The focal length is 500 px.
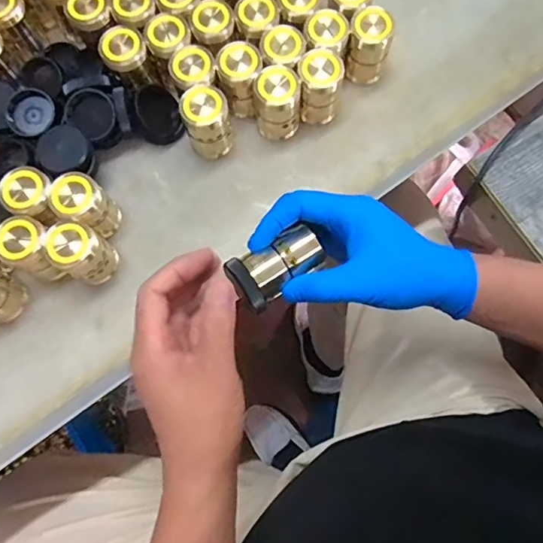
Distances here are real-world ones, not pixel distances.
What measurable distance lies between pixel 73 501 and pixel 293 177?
44.0 centimetres

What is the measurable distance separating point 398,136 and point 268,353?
2.036 feet

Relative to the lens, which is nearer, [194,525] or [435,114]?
[194,525]

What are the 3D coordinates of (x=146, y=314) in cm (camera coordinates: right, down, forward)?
(-8.1, 2.8, 32.7)

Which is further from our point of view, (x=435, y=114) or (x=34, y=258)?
(x=435, y=114)

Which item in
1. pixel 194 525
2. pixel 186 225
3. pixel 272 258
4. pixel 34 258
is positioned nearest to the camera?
pixel 194 525

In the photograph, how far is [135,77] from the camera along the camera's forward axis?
44.5 centimetres

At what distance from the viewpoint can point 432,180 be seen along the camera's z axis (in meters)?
1.122

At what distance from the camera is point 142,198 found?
449mm

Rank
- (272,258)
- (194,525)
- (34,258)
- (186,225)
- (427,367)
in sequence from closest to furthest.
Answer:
(194,525), (272,258), (34,258), (186,225), (427,367)

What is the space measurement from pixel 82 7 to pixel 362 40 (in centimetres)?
24.4

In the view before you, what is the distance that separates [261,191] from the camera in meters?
0.450

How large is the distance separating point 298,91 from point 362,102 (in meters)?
0.083

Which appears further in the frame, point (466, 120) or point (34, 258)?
point (466, 120)

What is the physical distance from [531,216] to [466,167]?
71 mm

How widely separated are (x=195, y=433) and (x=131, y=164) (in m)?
0.266

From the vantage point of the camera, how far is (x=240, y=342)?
99.1 centimetres

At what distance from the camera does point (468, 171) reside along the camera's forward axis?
45.7cm

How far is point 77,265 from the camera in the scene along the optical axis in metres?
0.393

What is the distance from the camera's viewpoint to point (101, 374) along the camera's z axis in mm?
423

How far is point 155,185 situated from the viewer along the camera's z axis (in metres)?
0.449

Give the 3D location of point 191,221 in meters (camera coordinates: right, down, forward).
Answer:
(-0.071, -0.045, 0.444)

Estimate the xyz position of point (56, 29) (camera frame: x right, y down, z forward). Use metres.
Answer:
(-0.211, -0.237, 0.482)
